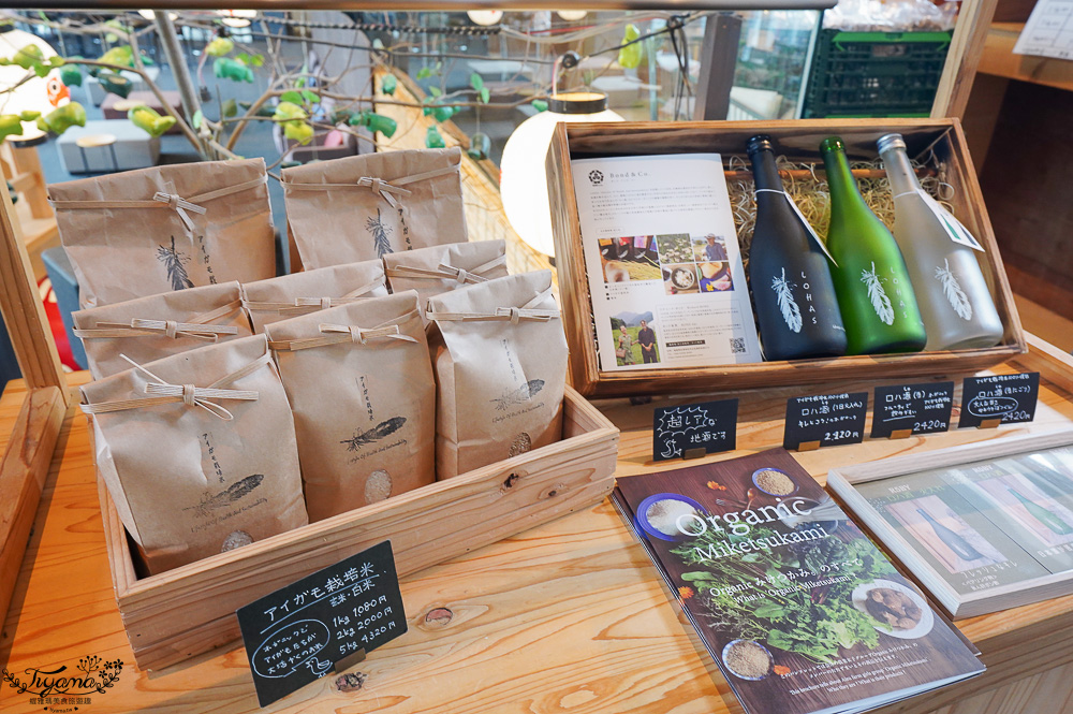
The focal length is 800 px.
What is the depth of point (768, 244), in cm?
109.0
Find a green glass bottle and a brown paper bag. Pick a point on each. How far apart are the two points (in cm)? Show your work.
Green glass bottle: at (867, 270), depth ≈ 107.9 cm
Brown paper bag: at (197, 451), depth ≈ 69.1 cm
Difference in the image plane ≈ 76.2 cm
Depth difference = 107.9 - 69.1 = 38.8 cm
Total distance = sqrt(difference in the image plane^2 + depth difference^2) = sqrt(76.2^2 + 38.8^2) = 85.5 cm
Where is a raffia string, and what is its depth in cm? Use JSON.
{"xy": [170, 202], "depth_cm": 81.8}
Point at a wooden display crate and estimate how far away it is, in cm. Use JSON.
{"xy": [402, 520], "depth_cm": 76.1}
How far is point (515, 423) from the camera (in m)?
0.857
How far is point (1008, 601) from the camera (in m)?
0.799
